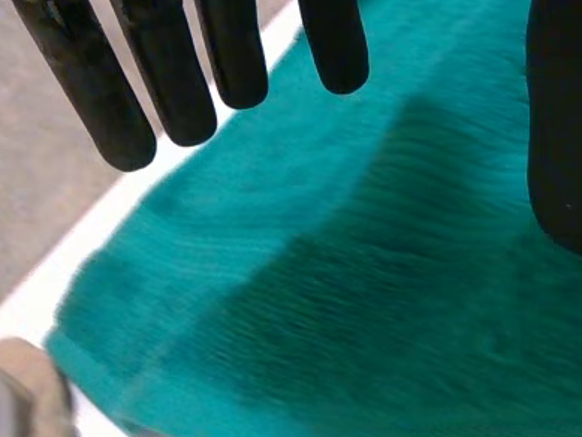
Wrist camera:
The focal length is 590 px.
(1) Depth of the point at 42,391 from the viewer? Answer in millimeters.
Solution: Estimated at 278 mm.
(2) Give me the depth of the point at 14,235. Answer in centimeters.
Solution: Approximately 61.8 cm.
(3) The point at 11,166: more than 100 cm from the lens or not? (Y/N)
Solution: N
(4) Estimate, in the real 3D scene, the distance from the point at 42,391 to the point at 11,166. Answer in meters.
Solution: Roughly 0.396 m in a straight line.
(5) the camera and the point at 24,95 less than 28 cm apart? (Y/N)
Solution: N
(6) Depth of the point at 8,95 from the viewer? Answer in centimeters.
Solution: The depth is 60.2 cm.
